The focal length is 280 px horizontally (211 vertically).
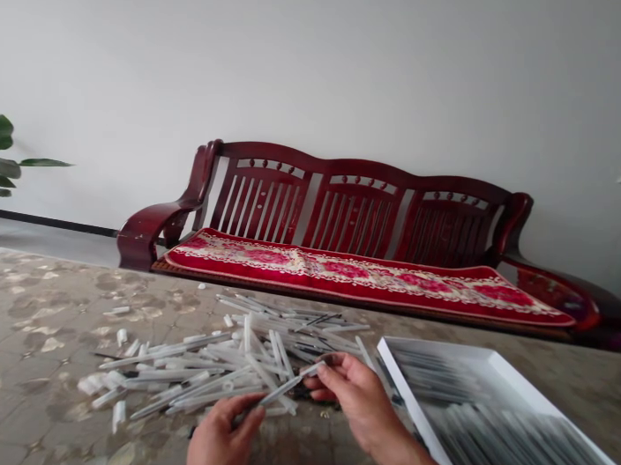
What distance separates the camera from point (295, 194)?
143.5 centimetres

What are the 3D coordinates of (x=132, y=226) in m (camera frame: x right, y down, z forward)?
(-0.593, -0.024, 0.862)

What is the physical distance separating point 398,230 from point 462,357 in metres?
1.002

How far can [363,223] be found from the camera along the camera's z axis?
1.522 m

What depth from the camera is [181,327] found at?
20.91 inches

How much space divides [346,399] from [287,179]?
1.235 meters

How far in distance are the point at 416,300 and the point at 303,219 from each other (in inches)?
27.07

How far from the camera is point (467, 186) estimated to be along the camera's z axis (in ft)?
5.130

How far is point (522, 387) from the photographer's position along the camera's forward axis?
60.0 cm

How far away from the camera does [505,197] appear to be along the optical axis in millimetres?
1583

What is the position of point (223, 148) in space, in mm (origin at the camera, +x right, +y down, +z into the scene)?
(-452, -581, 1349)

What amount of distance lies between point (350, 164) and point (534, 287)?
1.146 m

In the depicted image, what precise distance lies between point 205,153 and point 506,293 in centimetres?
165.6

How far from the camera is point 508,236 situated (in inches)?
62.80

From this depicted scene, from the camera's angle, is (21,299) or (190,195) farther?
(190,195)

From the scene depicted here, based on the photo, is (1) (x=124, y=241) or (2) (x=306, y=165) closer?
(1) (x=124, y=241)

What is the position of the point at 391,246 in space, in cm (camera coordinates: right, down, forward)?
(42.6, 9.5, 157.2)

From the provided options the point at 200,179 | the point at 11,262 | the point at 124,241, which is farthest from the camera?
the point at 200,179

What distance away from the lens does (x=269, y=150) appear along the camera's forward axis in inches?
54.28

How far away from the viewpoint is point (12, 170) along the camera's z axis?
1.074m

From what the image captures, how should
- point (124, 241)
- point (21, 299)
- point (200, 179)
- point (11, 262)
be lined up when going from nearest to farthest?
1. point (21, 299)
2. point (11, 262)
3. point (124, 241)
4. point (200, 179)

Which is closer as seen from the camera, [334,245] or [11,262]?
[11,262]

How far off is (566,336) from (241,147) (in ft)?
5.584
